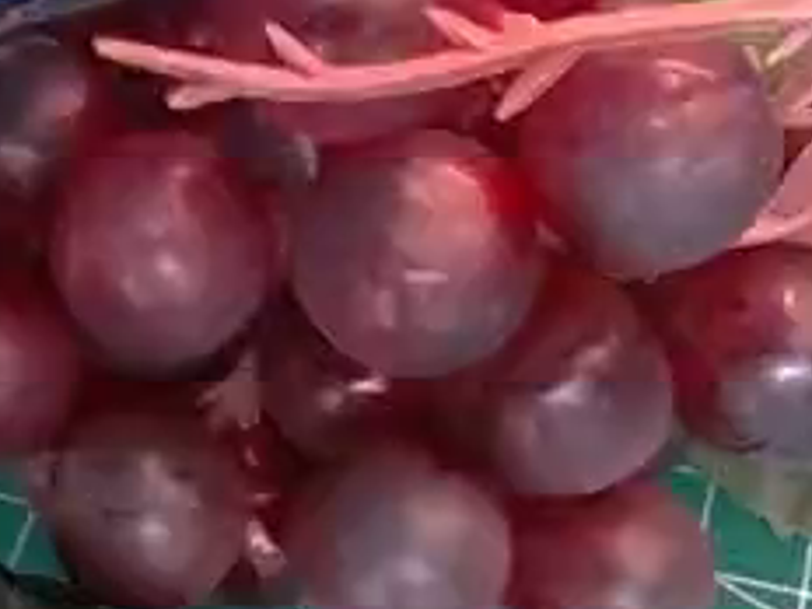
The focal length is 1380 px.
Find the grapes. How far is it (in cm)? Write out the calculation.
Pixel: (400, 302)
Edges: (376, 140), (454, 372)
Apparent size = sqrt((454 - 376)**2 + (372 - 140)**2) = 245 px
True size ~ 1.8 cm
Distance from the camera = focal length * true size / apparent size = 1380 * 1.8 / 245 = 10.1 cm
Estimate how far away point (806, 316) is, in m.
0.102
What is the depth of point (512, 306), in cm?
9.8
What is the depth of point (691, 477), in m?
0.131
